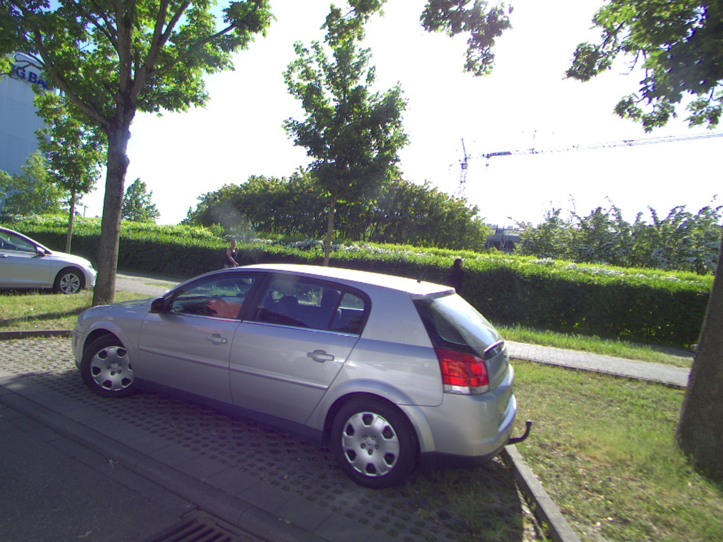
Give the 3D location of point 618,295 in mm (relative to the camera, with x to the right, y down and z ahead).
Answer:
(6726, 633, 12120)

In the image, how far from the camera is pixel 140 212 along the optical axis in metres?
41.8

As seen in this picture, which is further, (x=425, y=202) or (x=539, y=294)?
(x=425, y=202)

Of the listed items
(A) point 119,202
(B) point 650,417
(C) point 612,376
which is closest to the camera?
(B) point 650,417

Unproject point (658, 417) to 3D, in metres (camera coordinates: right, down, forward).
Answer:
(3.40, 1.62, 5.28)

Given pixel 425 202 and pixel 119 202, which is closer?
pixel 119 202

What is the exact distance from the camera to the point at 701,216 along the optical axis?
2498 cm

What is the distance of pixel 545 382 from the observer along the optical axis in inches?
246

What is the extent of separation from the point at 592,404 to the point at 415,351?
369 cm

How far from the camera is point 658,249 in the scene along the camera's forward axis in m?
24.5

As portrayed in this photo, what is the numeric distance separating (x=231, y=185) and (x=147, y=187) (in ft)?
40.7

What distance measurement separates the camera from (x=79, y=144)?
14.2m

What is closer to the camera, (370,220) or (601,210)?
(601,210)

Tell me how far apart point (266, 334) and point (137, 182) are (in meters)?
44.2

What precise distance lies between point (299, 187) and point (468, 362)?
29295 millimetres

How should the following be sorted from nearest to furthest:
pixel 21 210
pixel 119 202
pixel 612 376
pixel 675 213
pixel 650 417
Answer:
pixel 650 417, pixel 612 376, pixel 119 202, pixel 675 213, pixel 21 210

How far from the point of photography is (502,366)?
10.8ft

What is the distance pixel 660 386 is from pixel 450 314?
14.4ft

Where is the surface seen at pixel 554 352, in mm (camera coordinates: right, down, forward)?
(3439, 1417, 8175)

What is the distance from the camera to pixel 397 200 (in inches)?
1241

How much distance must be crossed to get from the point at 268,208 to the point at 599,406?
27733 mm

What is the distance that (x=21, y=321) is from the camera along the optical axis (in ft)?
21.2

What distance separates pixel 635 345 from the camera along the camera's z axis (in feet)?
35.3
